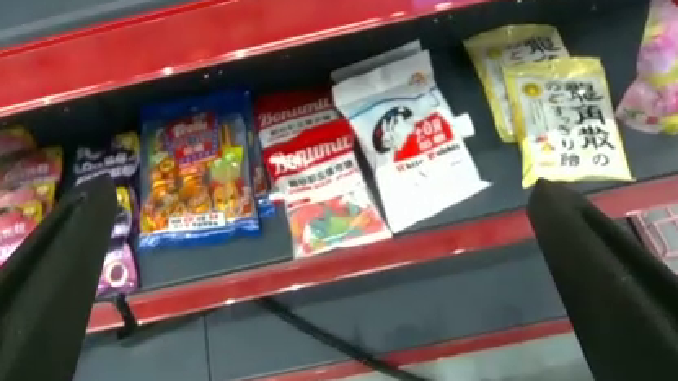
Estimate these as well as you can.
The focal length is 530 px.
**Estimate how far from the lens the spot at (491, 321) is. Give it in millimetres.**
roughly 1019 mm

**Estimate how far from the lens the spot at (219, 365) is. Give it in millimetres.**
roughly 993 mm

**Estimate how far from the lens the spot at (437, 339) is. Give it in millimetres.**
roughly 1006 mm

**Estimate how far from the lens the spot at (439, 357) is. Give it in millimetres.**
roughly 1028 mm

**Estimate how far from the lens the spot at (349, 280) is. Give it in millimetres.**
roughly 1058 mm

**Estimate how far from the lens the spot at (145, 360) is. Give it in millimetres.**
roughly 1000 mm

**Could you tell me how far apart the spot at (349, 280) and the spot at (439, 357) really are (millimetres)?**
roughly 222 mm

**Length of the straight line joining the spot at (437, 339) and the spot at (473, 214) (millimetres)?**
roughly 404 mm

